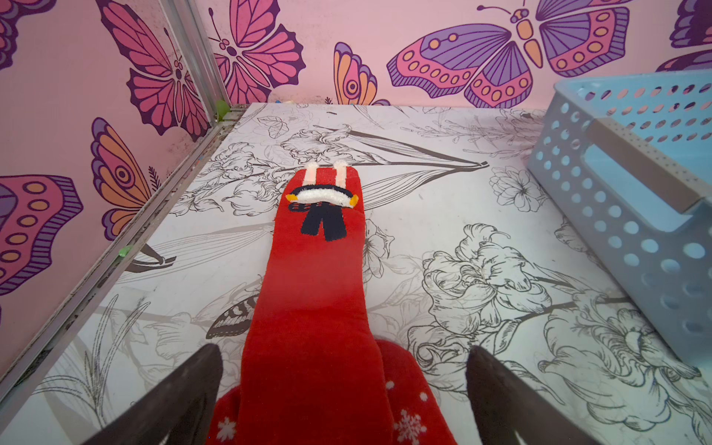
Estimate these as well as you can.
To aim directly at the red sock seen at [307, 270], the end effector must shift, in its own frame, down.
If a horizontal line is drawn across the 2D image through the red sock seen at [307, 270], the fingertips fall below it.
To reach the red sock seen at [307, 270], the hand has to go left.
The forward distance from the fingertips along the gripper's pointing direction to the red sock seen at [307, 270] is 8.8 centimetres.
